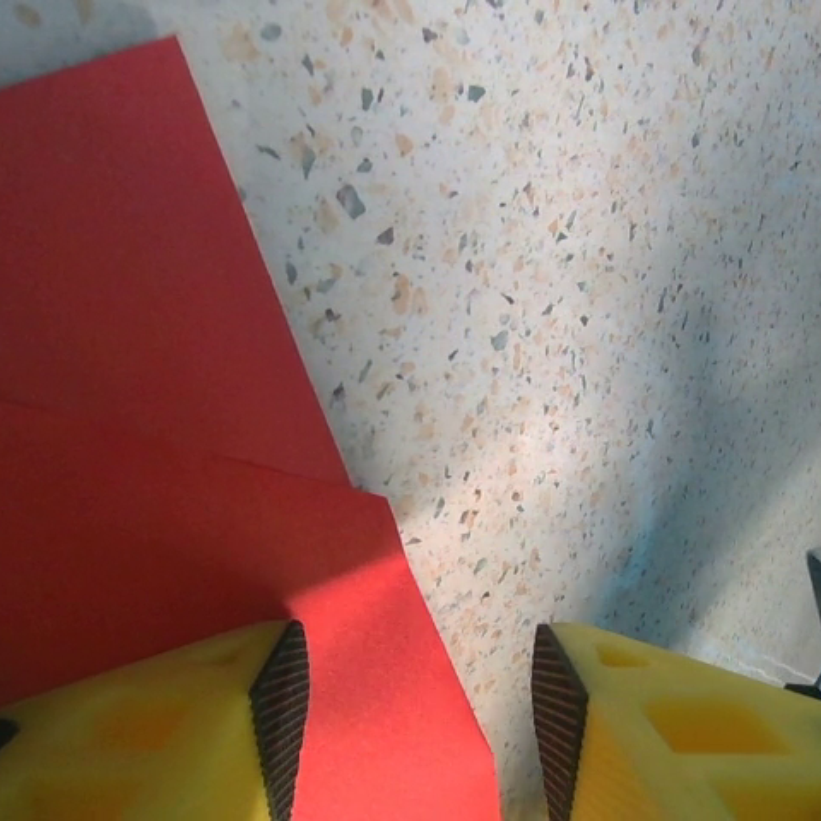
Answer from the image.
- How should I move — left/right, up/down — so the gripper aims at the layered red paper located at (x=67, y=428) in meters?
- It needs 0.034 m left and 0.042 m up.
